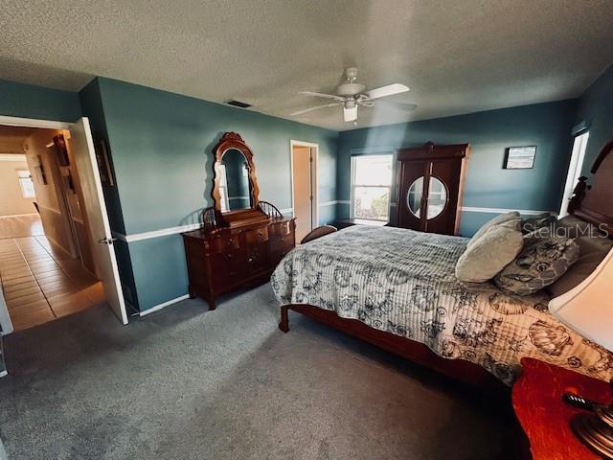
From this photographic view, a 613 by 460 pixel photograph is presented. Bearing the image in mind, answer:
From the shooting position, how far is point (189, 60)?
76.7 inches

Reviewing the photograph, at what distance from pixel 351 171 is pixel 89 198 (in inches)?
169

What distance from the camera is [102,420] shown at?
154cm

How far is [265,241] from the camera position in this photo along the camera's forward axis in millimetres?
3344

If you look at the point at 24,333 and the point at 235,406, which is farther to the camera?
the point at 24,333

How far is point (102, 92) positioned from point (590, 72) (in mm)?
4471

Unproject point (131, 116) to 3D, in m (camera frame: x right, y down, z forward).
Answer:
(-1.73, -1.13, 2.42)

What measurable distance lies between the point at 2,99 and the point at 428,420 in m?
4.20

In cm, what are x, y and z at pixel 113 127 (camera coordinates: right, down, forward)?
(-185, -98, 233)

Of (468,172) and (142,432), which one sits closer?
(142,432)

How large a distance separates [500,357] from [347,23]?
214 cm

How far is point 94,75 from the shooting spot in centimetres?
215

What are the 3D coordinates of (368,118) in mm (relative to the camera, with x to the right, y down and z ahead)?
(1001, -1808, 3949)

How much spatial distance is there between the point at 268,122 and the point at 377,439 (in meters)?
3.81

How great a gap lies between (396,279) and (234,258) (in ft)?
6.37

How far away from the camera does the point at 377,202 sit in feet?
16.4

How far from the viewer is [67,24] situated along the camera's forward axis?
56.9 inches

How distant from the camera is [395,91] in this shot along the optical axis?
1.96m

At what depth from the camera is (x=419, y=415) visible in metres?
1.54

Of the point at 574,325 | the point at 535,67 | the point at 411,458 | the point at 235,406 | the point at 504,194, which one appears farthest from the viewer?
the point at 504,194

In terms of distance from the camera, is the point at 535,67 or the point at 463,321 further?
the point at 535,67

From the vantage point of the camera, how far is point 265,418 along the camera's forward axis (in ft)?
5.02

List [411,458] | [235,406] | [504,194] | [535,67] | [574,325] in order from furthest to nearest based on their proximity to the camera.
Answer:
[504,194] > [535,67] > [235,406] > [411,458] > [574,325]
